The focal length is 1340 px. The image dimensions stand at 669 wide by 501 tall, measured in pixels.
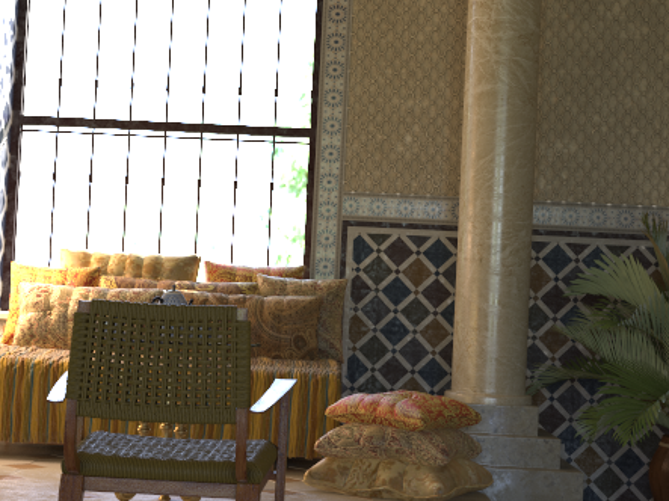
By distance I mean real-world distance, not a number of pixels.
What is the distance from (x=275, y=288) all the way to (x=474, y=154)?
1.90m

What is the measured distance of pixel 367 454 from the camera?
345 inches

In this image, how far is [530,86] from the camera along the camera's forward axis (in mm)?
10352

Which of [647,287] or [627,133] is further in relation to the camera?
[627,133]

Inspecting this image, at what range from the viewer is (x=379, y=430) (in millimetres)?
8760

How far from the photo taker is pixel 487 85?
1030cm

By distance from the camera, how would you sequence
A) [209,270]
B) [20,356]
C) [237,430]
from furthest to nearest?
[209,270], [20,356], [237,430]

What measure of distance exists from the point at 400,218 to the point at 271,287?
129 centimetres

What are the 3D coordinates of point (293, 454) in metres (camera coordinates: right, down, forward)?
(-0.30, 1.49, 9.75)

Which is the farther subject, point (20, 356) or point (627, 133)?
point (627, 133)

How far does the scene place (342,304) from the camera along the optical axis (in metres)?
10.7

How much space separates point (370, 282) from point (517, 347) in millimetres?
1485

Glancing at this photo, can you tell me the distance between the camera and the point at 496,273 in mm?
10206

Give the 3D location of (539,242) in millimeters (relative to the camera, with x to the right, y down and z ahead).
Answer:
(1705, -70, 11151)

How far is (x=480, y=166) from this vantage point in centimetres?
1029

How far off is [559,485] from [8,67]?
6.05 metres

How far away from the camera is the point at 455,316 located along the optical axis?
10.4 meters

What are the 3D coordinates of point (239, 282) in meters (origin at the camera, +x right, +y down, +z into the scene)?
(-0.77, 0.26, 10.74)

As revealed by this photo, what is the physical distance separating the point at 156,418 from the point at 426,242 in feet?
21.8

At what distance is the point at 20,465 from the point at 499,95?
4483 millimetres

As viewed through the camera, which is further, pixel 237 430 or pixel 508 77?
pixel 508 77

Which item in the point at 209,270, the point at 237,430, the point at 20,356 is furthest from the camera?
the point at 209,270

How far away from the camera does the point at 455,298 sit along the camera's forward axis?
34.4 ft
